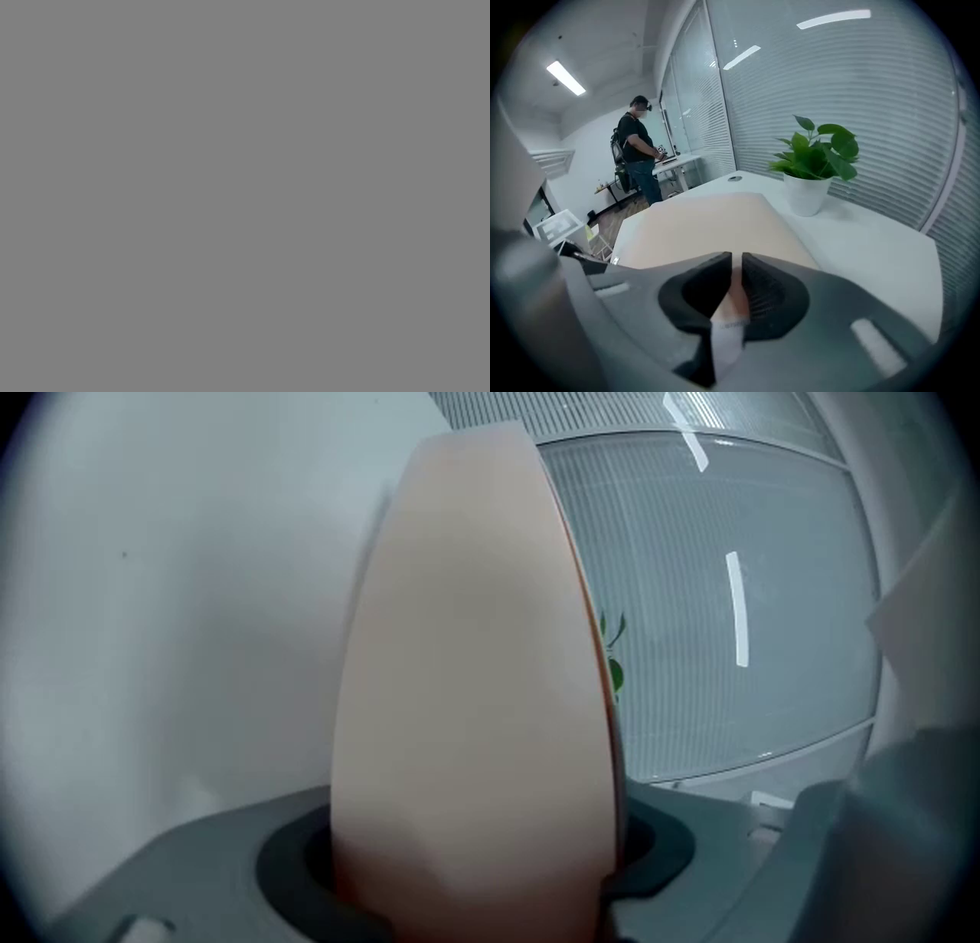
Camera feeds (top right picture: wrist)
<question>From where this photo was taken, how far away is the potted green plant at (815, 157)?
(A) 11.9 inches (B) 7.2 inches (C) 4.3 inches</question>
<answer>(B)</answer>
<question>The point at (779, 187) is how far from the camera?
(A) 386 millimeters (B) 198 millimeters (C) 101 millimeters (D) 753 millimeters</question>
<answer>(A)</answer>
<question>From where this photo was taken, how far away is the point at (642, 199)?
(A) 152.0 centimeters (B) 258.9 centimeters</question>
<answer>(B)</answer>
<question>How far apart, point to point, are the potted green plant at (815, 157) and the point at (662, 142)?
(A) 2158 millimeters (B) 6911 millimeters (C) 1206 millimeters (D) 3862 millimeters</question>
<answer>(D)</answer>
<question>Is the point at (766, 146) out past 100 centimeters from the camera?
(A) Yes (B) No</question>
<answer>(B)</answer>
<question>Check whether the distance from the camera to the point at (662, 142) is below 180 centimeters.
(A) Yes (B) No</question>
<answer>(B)</answer>
